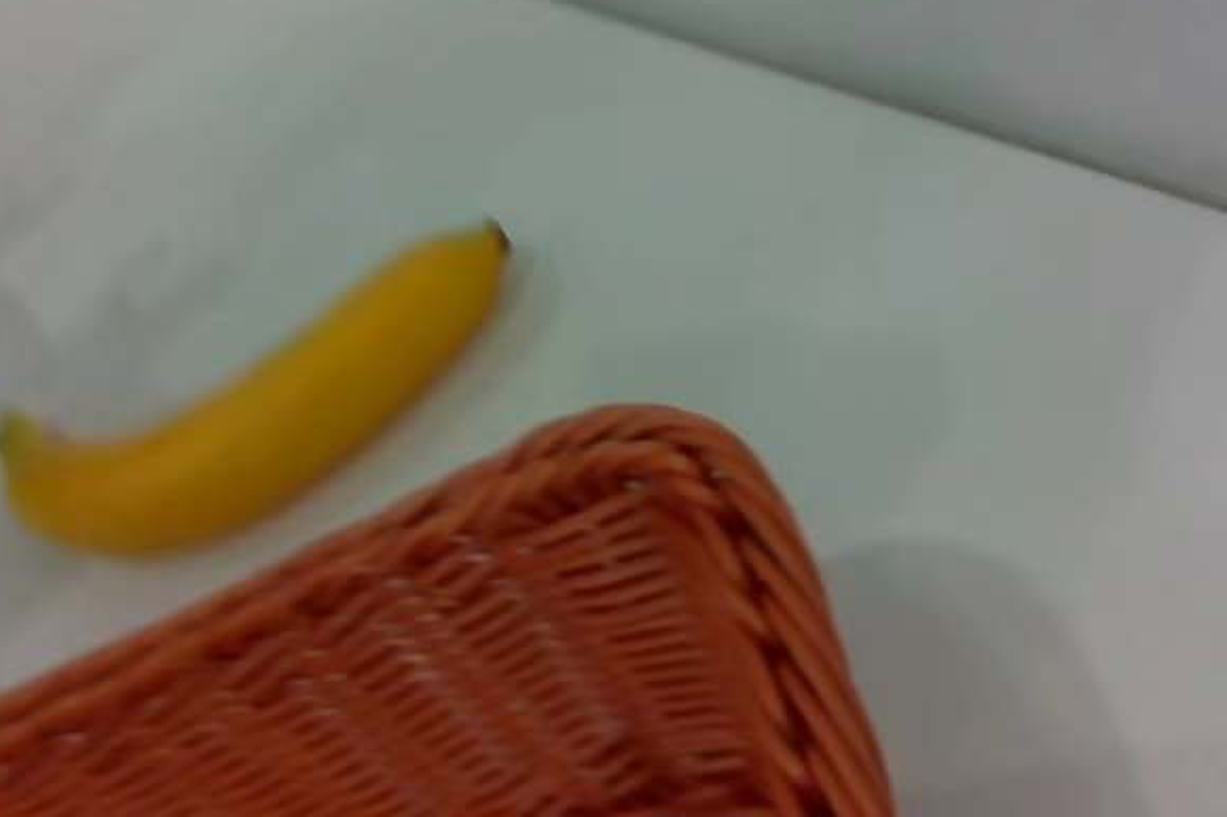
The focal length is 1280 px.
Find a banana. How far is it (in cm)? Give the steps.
Location: (252, 413)
Edges: (14, 512), (488, 322)
Size in the image = √((488 − 14)² + (512 − 322)²) = 511 px
True size ≈ 16.1 cm
Distance = focal length × true size / size in the image = 1280 × 16.1 / 511 = 40.3 cm
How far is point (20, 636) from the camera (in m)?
0.41
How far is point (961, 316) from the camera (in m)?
0.37
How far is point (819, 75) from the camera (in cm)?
44.8
